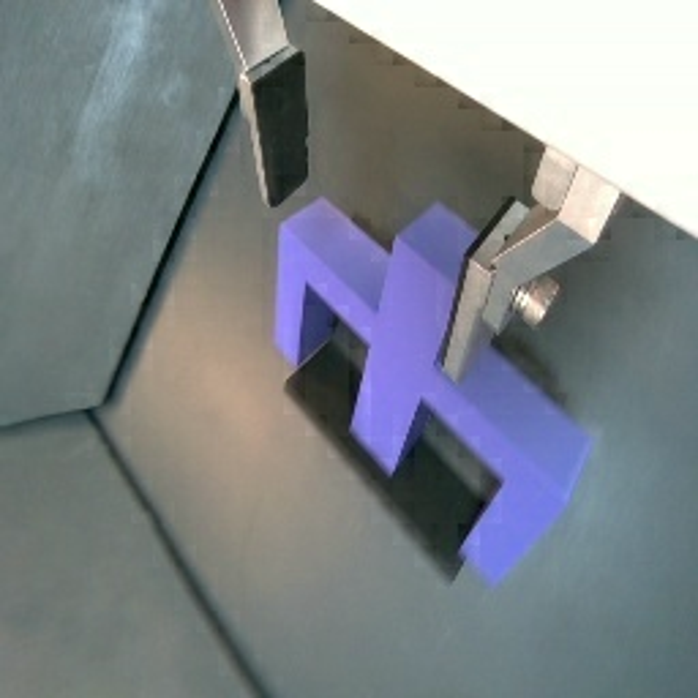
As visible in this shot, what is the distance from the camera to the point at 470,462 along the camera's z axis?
0.234 m

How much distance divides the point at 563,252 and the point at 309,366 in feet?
0.589

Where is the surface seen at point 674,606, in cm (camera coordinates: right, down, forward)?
(15.8, 9.2, 20.0)

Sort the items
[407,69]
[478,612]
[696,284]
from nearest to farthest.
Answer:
1. [696,284]
2. [478,612]
3. [407,69]

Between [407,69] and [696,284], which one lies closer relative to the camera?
[696,284]

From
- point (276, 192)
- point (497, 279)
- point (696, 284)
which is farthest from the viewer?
point (696, 284)

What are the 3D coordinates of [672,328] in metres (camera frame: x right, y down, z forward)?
(0.161, -0.007, 0.205)

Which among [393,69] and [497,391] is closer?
[497,391]

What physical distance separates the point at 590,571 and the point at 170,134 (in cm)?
33.5

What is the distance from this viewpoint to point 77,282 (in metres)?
0.322

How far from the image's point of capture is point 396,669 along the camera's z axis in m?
0.252

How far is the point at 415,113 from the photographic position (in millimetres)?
262

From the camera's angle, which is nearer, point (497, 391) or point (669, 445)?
point (497, 391)

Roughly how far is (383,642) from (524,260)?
0.717 ft

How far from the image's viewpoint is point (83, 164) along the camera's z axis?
301 mm

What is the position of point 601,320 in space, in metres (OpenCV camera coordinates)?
(0.134, -0.011, 0.217)

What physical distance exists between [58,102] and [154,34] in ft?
0.243

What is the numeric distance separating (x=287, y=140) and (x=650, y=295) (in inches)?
7.29

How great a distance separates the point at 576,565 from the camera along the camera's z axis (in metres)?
0.217

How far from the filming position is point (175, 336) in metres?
0.334

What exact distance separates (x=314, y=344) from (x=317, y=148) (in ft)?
0.343

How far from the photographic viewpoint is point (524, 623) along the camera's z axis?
8.89 inches

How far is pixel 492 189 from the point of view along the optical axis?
9.52 inches
